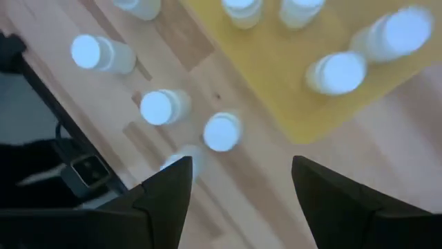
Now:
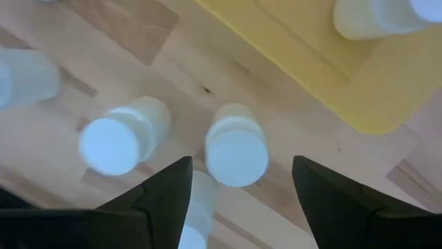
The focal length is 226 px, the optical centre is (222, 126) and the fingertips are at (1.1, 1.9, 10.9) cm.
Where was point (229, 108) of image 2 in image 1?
[227, 110]
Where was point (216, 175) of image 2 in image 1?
[206, 141]
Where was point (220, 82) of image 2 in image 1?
[228, 94]
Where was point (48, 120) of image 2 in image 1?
[117, 87]
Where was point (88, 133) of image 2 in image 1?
[146, 98]
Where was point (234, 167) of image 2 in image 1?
[217, 138]
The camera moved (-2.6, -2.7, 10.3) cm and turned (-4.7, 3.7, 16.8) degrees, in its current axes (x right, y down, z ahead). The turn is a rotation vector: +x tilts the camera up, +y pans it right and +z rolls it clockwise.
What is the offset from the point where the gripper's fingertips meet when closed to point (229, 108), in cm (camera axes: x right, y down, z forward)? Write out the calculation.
Match in image 1: (227, 110)
Lens distortion: small
With the camera's turn undone = (227, 110) rotated by (4.7, -3.7, -16.8) degrees = (205, 93)
Disparity in x = 205 - 229 = -24 px
Pixels from centre = 205 - 222 = -17 px
Depth = (focal length * move right - pixels from centre * move ahead) / disparity = (226 * (-2.6) - (-17) * 10.3) / (-24) = (-587.6 - (-175.1)) / (-24) = -412.5 / (-24) = 17.2 cm
Right of the camera = (x - centre x) * depth / focal length = (229 - 222) * 17.2 / 226 = 0.5 cm
Down from the camera = (y - centre y) * depth / focal length = (108 - 126) * 17.2 / 226 = -1.4 cm
From the fingertips = (right, down, depth) - fingertips = (0.5, -1.4, 17.2) - (1.1, 1.9, 10.9) = (-0.6, -3.3, 6.3) cm
Would the fingertips close on that exact spot? no
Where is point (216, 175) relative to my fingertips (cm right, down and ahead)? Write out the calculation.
Match in image 1: (206, 141)
Lens distortion: small
With the camera's turn undone = (206, 141) rotated by (4.7, -3.7, -16.8) degrees = (194, 129)
Disparity in y = 129 - 175 = -46 px
Pixels from centre = 129 - 126 = 3 px
Depth = (focal length * move down - pixels from centre * move ahead) / disparity = (226 * (-2.7) - 3 * 10.3) / (-46) = (-610.2 - 30.9) / (-46) = -641.1 / (-46) = 13.9 cm
Right of the camera = (x - centre x) * depth / focal length = (216 - 222) * 13.9 / 226 = -0.4 cm
Down from the camera = (y - centre y) * depth / focal length = (175 - 126) * 13.9 / 226 = 3.0 cm
From the fingertips = (right, down, depth) - fingertips = (-0.4, 3.0, 13.9) - (1.1, 1.9, 10.9) = (-1.5, 1.1, 3.0) cm
Would the fingertips close on that exact spot? no
